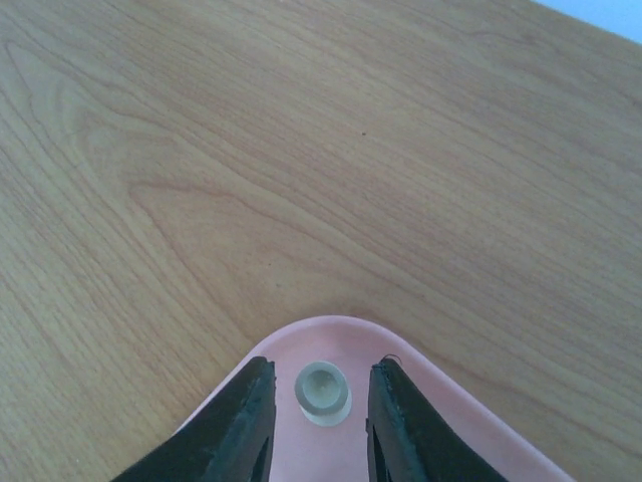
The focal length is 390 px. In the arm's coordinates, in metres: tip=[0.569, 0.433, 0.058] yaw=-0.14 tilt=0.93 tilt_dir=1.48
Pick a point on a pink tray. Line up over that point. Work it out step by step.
Pink tray: at (313, 452)
Where the gripper would land: (326, 382)
Gap right in the image: about -0.006 m
Gap up in the image: about -0.016 m
Image right, in the arm's axes = (cos(yaw), sin(yaw)) = (cos(-0.14), sin(-0.14)) = (0.990, -0.140)
Image up, in the arm's axes = (-sin(yaw), cos(yaw)) = (0.140, 0.990)
Move = gap right * image right + gap up * image up = -0.006 * (0.990, -0.140) + (-0.016) * (0.140, 0.990) = (-0.008, -0.015) m
Target = tip + move = (0.569, 0.433) + (-0.008, -0.015) = (0.561, 0.418) m
Distance to move = sqrt((-0.008)^2 + (-0.015)^2) = 0.017 m
Lined up before moving (within 0.02 m)? 0.017 < 0.02, so yes
